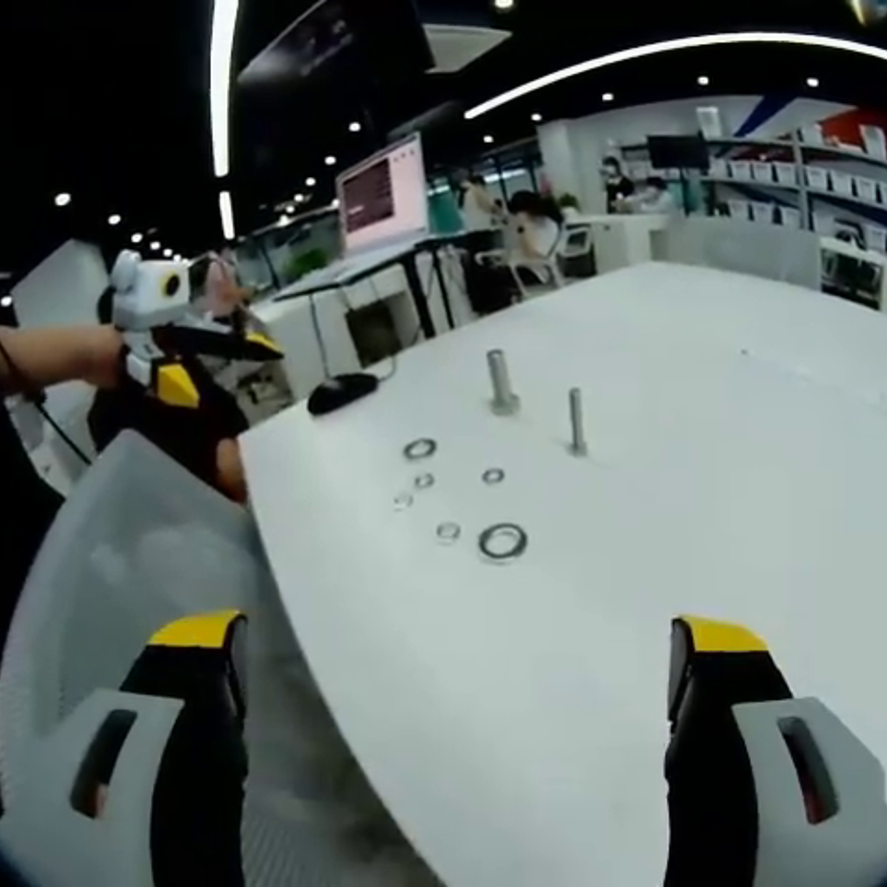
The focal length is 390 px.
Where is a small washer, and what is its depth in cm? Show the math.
Pixel: (503, 531)
Opposite edges: (479, 542), (527, 542)
Apparent span = 527 − 479 = 48 px
Physical span ≈ 3.3 cm
Depth = focal length × physical span ÷ apparent span = 390 × 3.3 ÷ 48 = 26.8 cm
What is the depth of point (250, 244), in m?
3.789
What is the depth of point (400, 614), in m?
0.232
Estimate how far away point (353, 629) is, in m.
0.229
